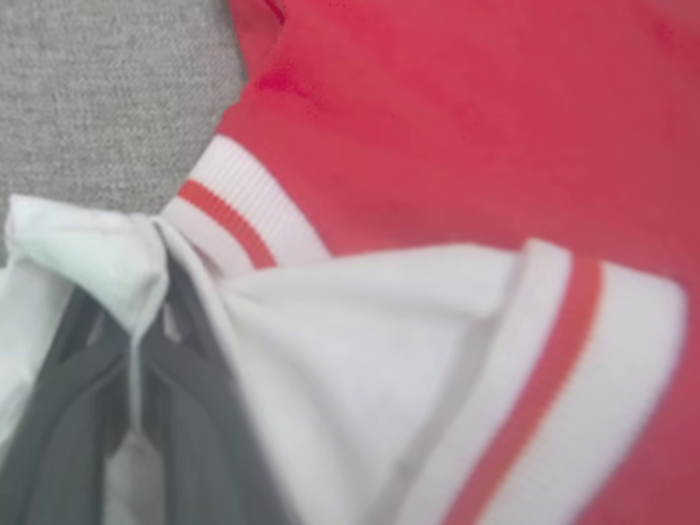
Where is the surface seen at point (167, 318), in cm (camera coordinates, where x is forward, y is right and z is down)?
(8.5, -2.4, 0.8)

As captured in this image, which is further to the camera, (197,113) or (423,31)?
(423,31)

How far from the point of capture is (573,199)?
14.4 centimetres

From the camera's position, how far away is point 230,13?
130 mm

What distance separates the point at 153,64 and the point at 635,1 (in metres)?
0.138

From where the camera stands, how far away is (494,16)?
166mm

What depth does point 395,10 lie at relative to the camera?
150mm

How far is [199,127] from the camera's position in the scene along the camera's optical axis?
0.373 feet

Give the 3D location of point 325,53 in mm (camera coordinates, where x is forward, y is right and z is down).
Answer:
(131, -5, -43)

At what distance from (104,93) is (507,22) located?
0.104 m

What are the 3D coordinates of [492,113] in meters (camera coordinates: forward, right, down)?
(0.148, 0.029, -0.033)

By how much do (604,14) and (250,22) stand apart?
10.0 centimetres

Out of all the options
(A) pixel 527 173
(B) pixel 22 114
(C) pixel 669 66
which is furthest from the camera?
(C) pixel 669 66

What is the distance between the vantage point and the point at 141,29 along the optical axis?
118 millimetres

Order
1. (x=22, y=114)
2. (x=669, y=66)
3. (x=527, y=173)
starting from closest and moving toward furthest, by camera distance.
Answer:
(x=22, y=114) → (x=527, y=173) → (x=669, y=66)

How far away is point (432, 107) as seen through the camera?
0.140 meters

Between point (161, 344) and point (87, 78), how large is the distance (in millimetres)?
59

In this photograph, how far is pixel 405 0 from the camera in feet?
0.504

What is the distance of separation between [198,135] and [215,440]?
0.063m

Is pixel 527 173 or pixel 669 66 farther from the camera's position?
pixel 669 66

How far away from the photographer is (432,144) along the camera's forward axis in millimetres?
135

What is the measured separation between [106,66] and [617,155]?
111 mm
